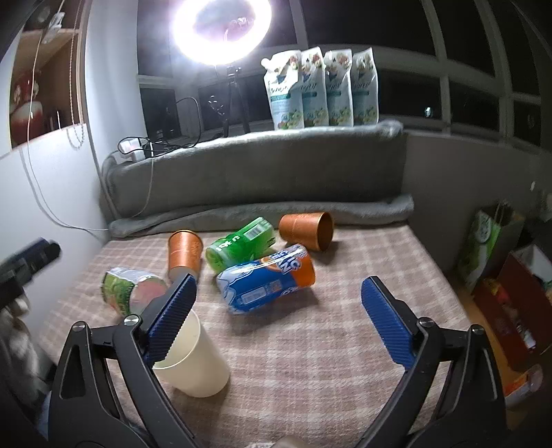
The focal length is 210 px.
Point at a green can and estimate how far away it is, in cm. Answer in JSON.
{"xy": [241, 248], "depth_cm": 33.1}
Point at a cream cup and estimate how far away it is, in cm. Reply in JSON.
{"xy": [193, 361], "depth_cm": 13.6}
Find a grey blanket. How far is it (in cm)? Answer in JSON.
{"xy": [259, 165], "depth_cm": 45.2}
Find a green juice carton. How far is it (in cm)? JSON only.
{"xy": [129, 287], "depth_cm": 21.5}
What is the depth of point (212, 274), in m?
0.36
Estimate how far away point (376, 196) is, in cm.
44.9
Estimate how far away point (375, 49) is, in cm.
81.7
